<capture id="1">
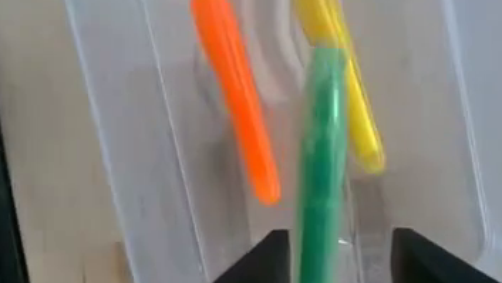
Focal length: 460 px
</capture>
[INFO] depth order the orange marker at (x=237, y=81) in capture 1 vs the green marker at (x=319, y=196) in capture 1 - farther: The orange marker.
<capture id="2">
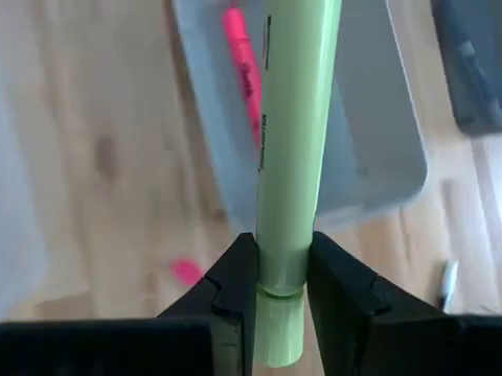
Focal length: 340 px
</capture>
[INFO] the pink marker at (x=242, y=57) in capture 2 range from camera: 0.270 metres.
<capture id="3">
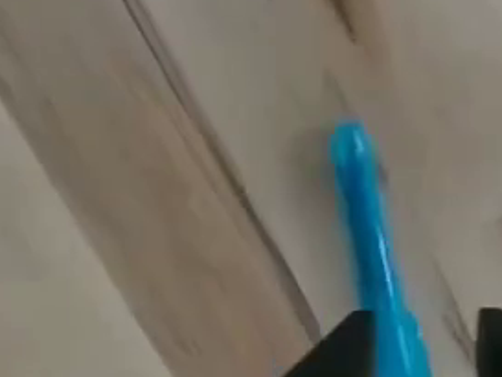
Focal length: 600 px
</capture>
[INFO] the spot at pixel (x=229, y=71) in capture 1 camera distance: 0.176 metres.
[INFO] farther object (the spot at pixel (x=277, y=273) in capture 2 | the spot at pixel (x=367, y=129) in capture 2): The spot at pixel (x=367, y=129) in capture 2.
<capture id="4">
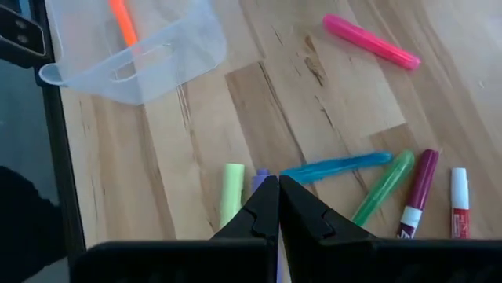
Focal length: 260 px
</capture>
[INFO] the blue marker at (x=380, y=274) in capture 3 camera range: 0.151 metres.
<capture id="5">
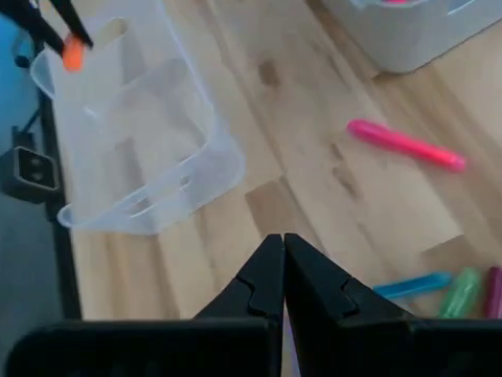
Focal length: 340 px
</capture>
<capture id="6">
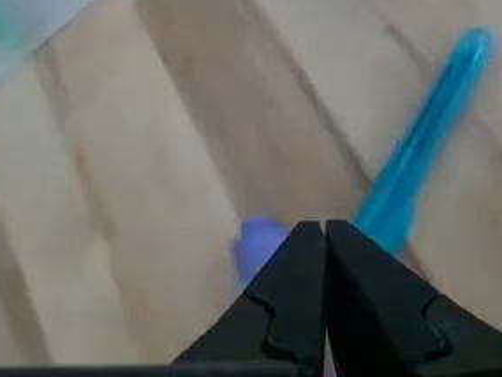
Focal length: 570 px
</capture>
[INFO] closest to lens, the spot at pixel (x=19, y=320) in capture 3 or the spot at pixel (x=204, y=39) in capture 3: The spot at pixel (x=204, y=39) in capture 3.
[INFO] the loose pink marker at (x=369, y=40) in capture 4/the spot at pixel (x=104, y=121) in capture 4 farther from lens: The spot at pixel (x=104, y=121) in capture 4.
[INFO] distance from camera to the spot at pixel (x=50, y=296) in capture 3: 0.171 metres.
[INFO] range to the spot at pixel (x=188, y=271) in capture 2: 0.270 metres.
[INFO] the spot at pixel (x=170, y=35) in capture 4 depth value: 0.177 metres.
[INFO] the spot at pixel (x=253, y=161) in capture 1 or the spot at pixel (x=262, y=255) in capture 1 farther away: The spot at pixel (x=253, y=161) in capture 1.
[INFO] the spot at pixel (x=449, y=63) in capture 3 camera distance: 0.139 metres.
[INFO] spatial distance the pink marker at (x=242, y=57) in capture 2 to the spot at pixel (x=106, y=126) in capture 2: 0.121 metres.
